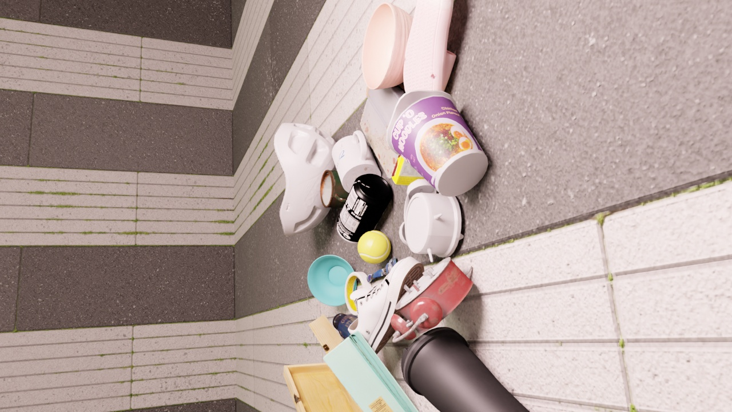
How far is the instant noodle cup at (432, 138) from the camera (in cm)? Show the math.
Endpoints: (410, 102), (465, 192)
True span ≈ 15.4 cm
Span in the image = √((465 − 410)² + (192 − 102)²) = 105 px
Focal length ≈ 520 px
Depth = focal length × true span ÷ span in the image = 520 × 15.4 ÷ 105 = 76.3 cm
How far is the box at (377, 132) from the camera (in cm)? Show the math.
Endpoints: (394, 87), (387, 177)
True span ≈ 17.8 cm
Span in the image = √((394 − 387)² + (177 − 87)²) = 90 px
Depth = focal length × true span ÷ span in the image = 520 × 17.8 ÷ 90 = 102.8 cm
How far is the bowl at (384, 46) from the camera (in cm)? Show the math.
Endpoints: (390, 3), (377, 89)
True span ≈ 15.8 cm
Span in the image = √((390 − 377)² + (89 − 3)²) = 87 px
Depth = focal length × true span ÷ span in the image = 520 × 15.8 ÷ 87 = 94.4 cm
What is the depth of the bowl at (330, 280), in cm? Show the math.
Endpoints: (330, 254), (330, 306)
True span ≈ 12.1 cm
Span in the image = 306 − 254 = 52 px
Depth = focal length × true span ÷ span in the image = 520 × 12.1 ÷ 52 = 121.0 cm
